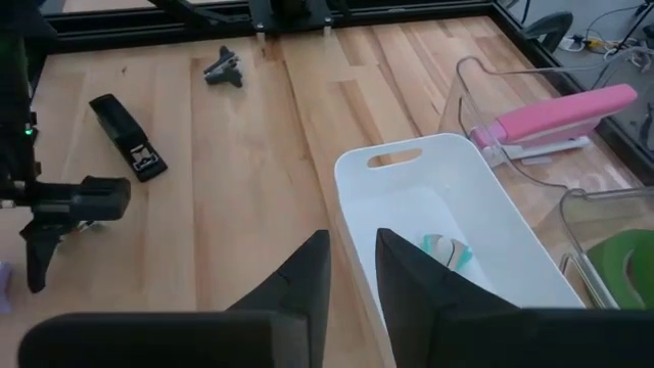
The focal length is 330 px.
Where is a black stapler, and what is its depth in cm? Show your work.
Pixel: (128, 148)
Edges: (115, 144), (140, 127)
Size in the image = √((140 - 115)² + (144 - 127)²) = 30 px
Physical size ≈ 3.0 cm
Depth = focal length × physical size / size in the image = 330 × 3.0 / 30 = 33.0 cm
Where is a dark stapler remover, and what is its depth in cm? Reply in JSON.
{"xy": [223, 65], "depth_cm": 44.6}
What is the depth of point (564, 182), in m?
0.395
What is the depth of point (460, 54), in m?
0.529
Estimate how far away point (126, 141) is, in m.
0.334
